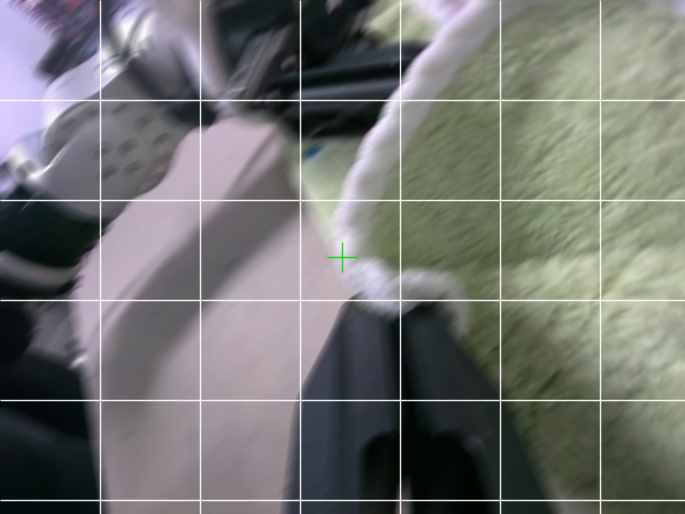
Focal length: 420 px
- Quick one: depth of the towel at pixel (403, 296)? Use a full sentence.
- From the viewpoint of this photo, the towel at pixel (403, 296) is 7.5 cm away.
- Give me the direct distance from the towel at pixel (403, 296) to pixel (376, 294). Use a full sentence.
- The real-world distance between the towel at pixel (403, 296) and pixel (376, 294) is approximately 0.5 cm.
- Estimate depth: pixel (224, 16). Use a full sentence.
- As far as I can tell, pixel (224, 16) is 14.1 cm from the camera.
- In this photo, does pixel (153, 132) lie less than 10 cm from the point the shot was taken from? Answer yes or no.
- no
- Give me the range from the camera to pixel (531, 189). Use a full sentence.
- Along the camera's viewing axis, pixel (531, 189) is 9.4 cm out.
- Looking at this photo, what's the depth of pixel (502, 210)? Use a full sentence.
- The camera sees pixel (502, 210) at a depth of 9.6 cm.
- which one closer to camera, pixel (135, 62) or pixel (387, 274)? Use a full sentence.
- Between pixel (387, 274) and pixel (135, 62), the nearer to the camera turns out to be pixel (387, 274).
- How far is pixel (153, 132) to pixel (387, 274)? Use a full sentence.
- Between pixel (153, 132) and pixel (387, 274), the distance is 18.1 cm.
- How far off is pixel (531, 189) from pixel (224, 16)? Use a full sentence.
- Measured in 3D, the distance from pixel (224, 16) to pixel (531, 189) is 11.5 cm.
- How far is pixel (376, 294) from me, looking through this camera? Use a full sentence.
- Pixel (376, 294) appears at a camera distance of 7.6 cm.
